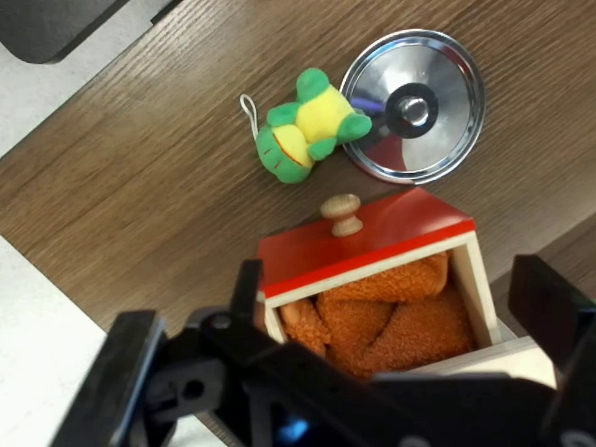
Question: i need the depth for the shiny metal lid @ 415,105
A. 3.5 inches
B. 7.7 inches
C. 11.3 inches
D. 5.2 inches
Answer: C

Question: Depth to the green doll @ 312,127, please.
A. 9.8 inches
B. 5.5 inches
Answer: A

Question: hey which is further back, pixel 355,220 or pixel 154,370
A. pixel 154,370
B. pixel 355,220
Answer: B

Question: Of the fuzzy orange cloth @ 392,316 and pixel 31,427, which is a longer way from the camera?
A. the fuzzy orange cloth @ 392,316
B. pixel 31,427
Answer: B

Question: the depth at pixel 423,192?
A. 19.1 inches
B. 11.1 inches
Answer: B

